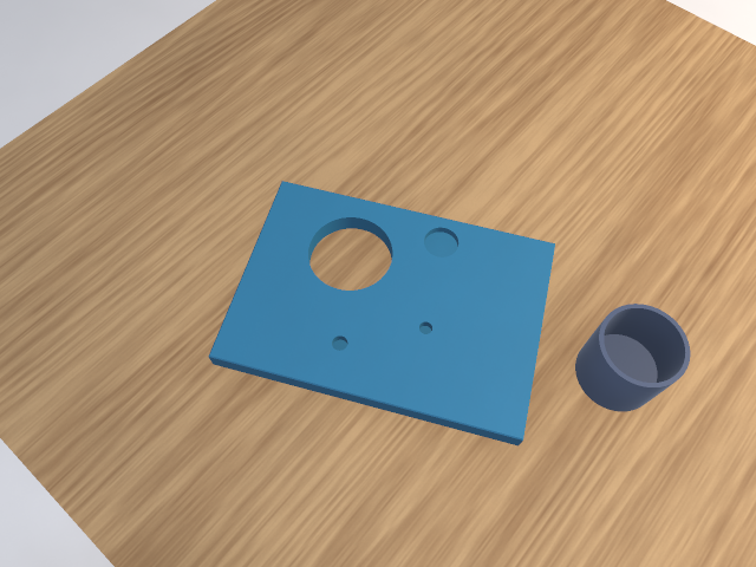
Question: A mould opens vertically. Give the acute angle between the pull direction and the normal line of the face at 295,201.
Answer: 0 deg.

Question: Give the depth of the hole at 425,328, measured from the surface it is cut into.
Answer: 0.4 cm.

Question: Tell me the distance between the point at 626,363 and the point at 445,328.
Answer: 7.8 cm.

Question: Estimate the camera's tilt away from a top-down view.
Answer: 27 deg.

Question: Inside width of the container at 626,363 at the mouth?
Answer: 3.1 cm.

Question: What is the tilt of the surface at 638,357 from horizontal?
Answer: 0 deg.

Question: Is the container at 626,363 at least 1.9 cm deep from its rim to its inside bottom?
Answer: Yes.

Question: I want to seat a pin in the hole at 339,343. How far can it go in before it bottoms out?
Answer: 0.4 cm.

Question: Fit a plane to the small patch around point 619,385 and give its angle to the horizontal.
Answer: 90 deg.

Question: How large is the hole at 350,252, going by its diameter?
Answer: 3.9 cm.

